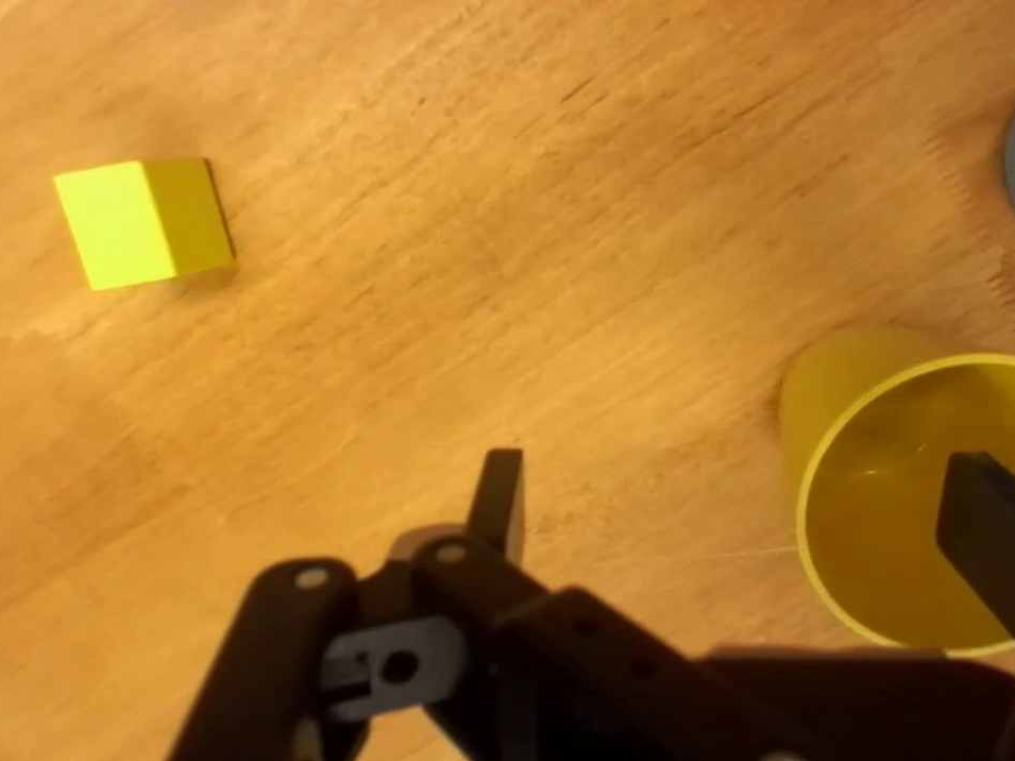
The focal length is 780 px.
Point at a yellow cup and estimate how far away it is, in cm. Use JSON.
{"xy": [870, 439], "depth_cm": 26.2}
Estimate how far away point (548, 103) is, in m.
0.24
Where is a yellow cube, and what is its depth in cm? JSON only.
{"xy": [142, 210], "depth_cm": 22.7}
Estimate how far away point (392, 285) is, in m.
0.26
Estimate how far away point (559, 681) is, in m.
0.09
